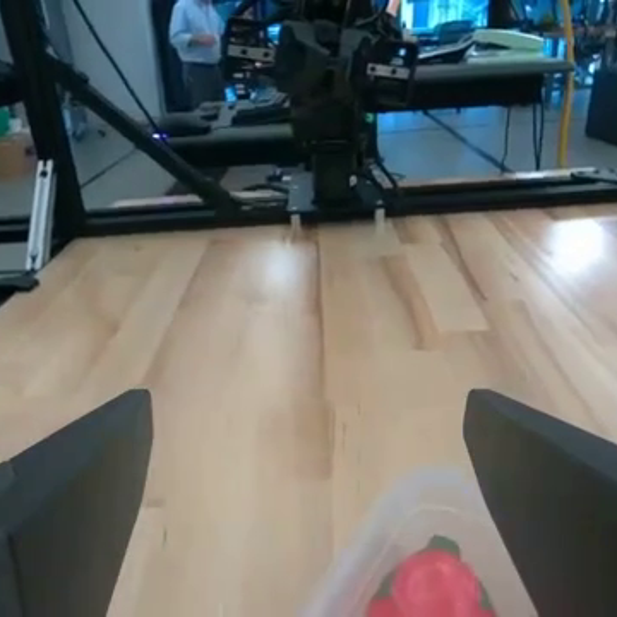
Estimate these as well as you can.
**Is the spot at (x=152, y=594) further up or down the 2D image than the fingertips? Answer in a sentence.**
The spot at (x=152, y=594) is further down in the 2D image.

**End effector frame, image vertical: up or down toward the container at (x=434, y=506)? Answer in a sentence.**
Shift down.

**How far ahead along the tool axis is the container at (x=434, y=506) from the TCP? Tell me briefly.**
Around 93 mm forward.

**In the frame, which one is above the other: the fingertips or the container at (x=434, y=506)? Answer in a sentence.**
In the frame, the fingertips are above the container at (x=434, y=506).

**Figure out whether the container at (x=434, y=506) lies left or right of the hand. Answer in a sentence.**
Pretty sure it's right.

